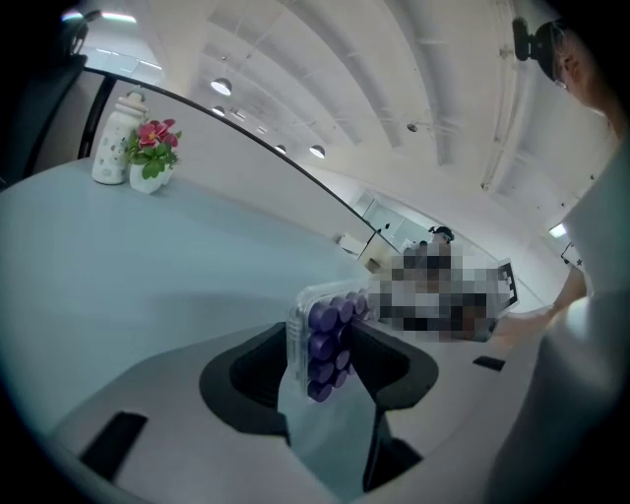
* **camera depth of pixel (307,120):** 4132 millimeters
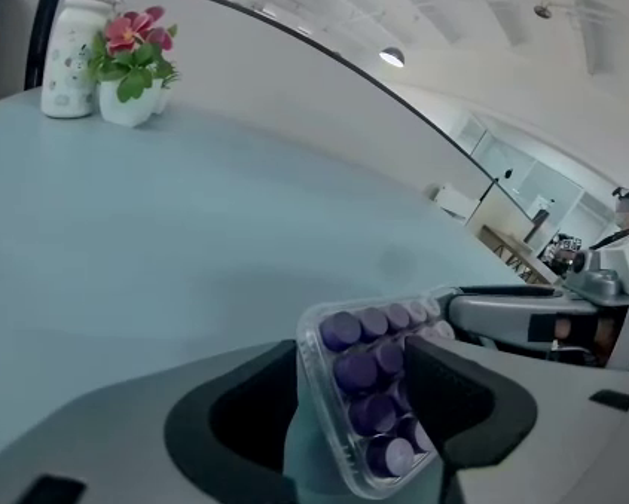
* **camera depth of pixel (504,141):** 3669 millimeters
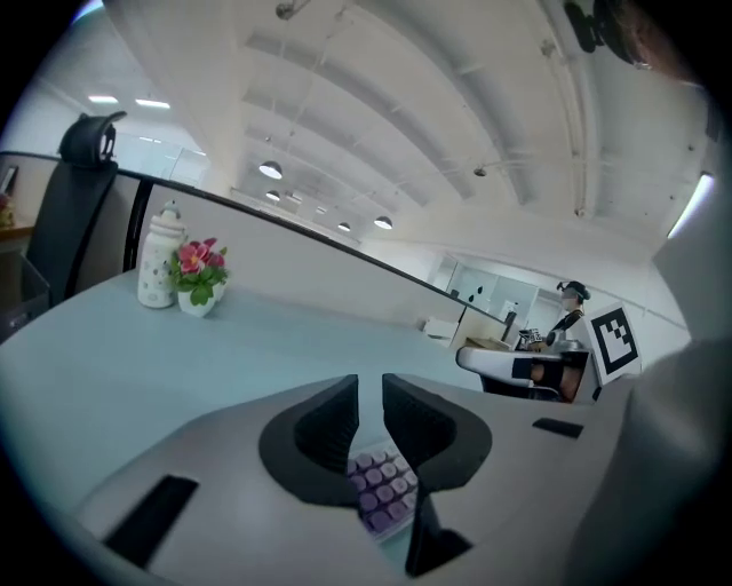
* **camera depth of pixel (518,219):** 2760 millimeters
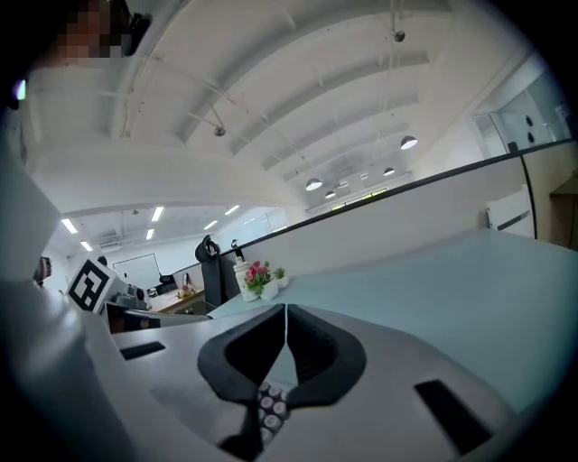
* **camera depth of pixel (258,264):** 523 millimeters
